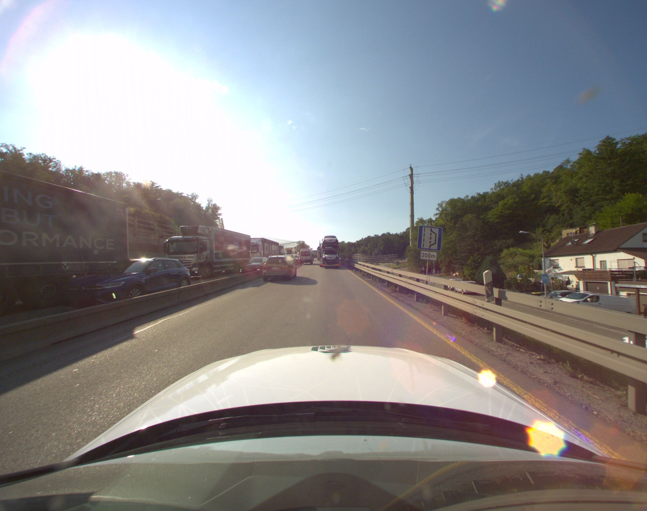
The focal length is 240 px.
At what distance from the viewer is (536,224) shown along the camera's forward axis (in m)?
66.6

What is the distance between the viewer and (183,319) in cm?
590

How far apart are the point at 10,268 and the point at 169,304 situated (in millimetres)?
4248

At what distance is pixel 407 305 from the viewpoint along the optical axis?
759cm

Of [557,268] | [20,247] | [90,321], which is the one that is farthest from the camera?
[557,268]

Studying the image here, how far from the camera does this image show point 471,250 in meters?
42.7

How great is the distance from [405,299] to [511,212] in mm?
81358

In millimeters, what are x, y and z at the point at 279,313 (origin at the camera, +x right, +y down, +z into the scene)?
(-1322, 1578, 6556)

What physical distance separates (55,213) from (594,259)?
44684 mm

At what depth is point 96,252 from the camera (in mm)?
9329

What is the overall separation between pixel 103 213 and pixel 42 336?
7471mm

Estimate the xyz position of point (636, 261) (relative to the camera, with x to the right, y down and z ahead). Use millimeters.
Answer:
(30283, 764, 23766)

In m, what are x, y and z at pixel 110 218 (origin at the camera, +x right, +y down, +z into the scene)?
(-8.95, -1.44, 9.96)

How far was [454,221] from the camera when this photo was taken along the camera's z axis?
77.5 metres

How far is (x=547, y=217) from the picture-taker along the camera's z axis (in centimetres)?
6495

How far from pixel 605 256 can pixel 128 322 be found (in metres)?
41.4

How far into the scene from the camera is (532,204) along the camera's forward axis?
2904 inches

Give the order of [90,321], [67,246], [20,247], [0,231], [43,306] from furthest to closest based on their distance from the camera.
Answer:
[67,246] → [43,306] → [20,247] → [0,231] → [90,321]

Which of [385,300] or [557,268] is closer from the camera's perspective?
[385,300]

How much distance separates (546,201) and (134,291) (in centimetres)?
9721

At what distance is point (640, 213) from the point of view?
3328 cm

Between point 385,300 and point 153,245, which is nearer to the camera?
point 385,300

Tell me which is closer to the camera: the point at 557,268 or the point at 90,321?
the point at 90,321
